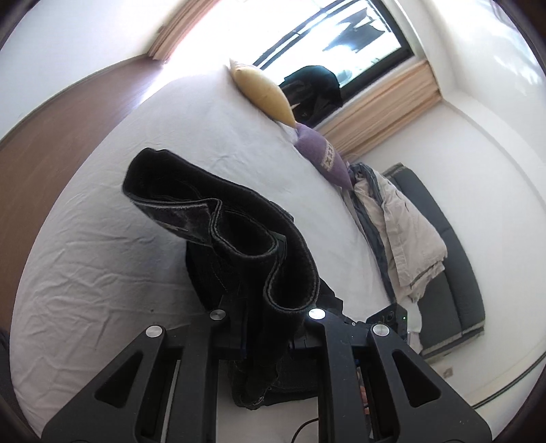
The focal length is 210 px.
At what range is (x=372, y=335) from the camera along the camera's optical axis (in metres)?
0.06

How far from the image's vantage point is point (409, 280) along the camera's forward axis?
1.04m

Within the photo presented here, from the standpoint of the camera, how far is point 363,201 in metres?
1.15

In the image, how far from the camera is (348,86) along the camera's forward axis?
8.165 feet

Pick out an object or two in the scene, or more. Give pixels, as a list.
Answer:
- black pants (239, 238)

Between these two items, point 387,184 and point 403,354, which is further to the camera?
point 387,184

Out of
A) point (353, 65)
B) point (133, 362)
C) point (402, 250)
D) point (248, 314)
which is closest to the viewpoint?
point (133, 362)

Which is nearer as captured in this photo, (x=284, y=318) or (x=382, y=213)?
(x=284, y=318)

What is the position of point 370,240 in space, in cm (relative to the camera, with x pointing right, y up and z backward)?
(57.6, -10.2, -110.0)

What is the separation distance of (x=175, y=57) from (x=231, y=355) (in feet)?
9.22

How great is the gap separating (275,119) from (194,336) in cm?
99.5

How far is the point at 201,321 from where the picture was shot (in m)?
0.07

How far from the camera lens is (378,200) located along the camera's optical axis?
3.680 ft

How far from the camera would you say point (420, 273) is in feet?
3.51

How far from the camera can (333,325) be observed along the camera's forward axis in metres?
0.07

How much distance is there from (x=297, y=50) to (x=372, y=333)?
124.34 inches

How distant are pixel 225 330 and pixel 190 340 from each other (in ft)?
0.05

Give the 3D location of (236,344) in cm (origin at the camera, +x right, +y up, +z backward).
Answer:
(-1.1, -4.3, -6.5)
